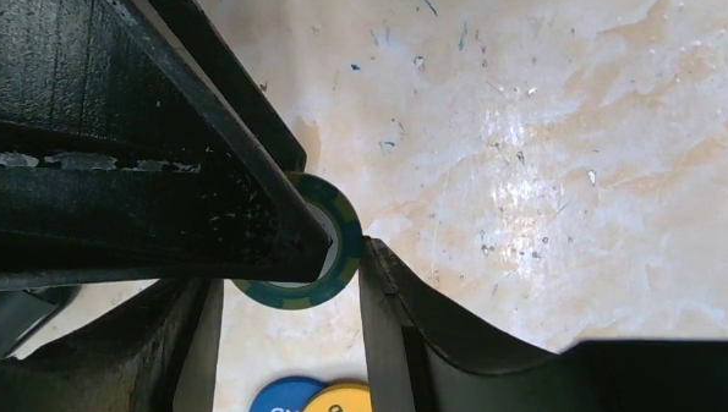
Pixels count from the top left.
Check whether the surface at <477, 307> lies at a greater depth than the surface at <248, 214>. Yes or no?
Yes.
Compute the depth of the surface at <211, 15> in camera coordinates. Report lengths in centimetres. Roughly is fine. Use a full sentence.
Measured from the camera, the surface at <211, 15> is 21 cm away.
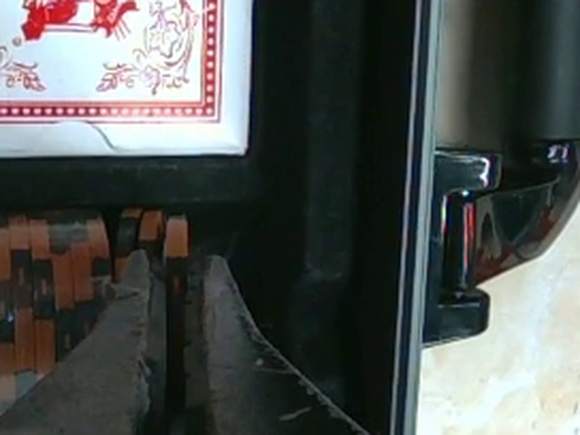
Check whether the surface at <254, 335> lies at a greater depth than the surface at <453, 35>. Yes or no?
No.
Compute the depth of the surface at <350, 382> in camera coordinates. Report lengths in centimetres. Roughly is fine. Use a full sentence.
Measured from the camera, the surface at <350, 382> is 17 cm away.
